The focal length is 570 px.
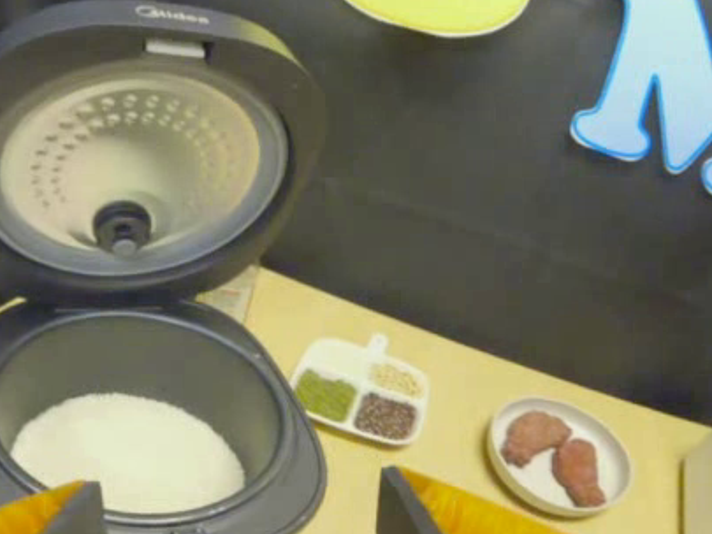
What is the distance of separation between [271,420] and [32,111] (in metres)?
0.28

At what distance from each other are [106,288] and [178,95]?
0.618ft

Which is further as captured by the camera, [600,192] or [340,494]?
[600,192]

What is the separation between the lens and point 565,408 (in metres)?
0.71

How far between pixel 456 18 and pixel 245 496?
69.4 centimetres

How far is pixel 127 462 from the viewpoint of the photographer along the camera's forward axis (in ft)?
1.28

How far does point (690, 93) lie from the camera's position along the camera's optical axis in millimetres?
675

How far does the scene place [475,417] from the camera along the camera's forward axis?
692 millimetres

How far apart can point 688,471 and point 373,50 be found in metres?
0.82

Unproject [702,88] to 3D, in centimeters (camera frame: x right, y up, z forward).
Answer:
(52.4, 27.4, 66.8)

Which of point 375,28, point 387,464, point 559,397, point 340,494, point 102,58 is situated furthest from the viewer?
point 559,397

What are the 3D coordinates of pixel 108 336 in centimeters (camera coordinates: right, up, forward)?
(-19.3, -6.5, 40.9)

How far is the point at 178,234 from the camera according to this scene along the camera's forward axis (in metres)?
0.40

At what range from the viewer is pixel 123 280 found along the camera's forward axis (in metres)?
0.40

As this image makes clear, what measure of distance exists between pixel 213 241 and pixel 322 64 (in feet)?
1.52

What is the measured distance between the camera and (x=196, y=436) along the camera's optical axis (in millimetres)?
446

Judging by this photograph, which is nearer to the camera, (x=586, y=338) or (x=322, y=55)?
(x=322, y=55)

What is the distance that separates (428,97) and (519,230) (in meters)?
0.26

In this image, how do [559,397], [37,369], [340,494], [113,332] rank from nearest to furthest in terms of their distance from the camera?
[37,369]
[113,332]
[340,494]
[559,397]

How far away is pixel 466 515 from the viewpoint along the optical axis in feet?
0.39

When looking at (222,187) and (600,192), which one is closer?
(222,187)

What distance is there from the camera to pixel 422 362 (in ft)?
2.55

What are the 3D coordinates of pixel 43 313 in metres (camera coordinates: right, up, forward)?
(-0.239, -0.045, 0.384)
